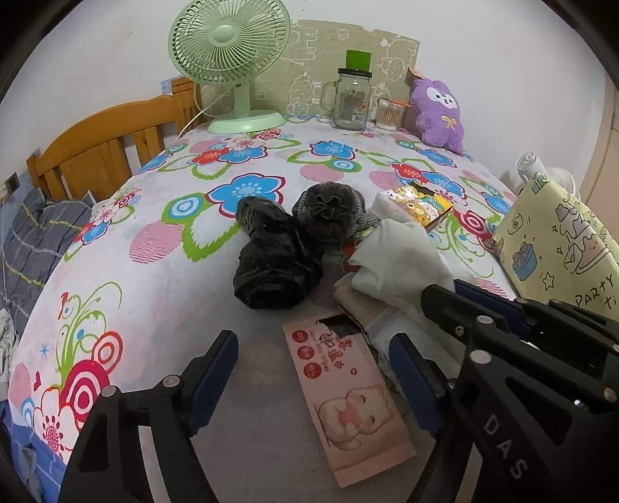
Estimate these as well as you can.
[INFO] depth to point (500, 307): 3.4 inches
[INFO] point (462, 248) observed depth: 7.7 inches
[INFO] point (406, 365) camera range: 3.4 inches
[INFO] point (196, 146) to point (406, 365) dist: 17.6 inches
